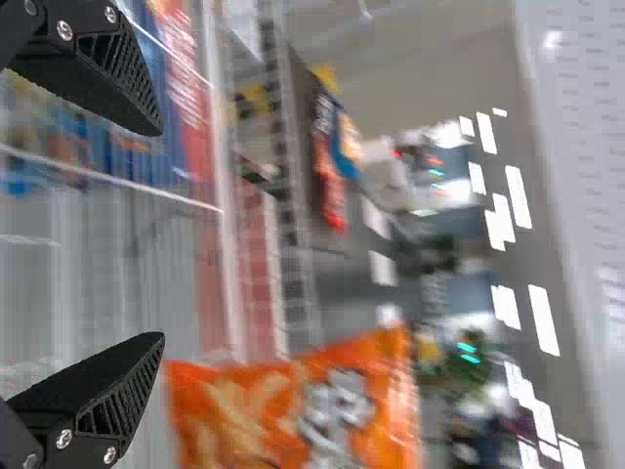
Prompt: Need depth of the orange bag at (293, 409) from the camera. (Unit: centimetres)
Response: 32 cm

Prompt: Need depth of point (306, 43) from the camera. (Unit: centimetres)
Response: 183 cm

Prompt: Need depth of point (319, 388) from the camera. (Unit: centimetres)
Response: 33 cm

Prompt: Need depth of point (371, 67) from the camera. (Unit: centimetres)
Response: 172 cm

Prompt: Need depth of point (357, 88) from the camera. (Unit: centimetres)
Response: 186 cm

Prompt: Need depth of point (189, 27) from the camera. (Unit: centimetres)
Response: 47 cm

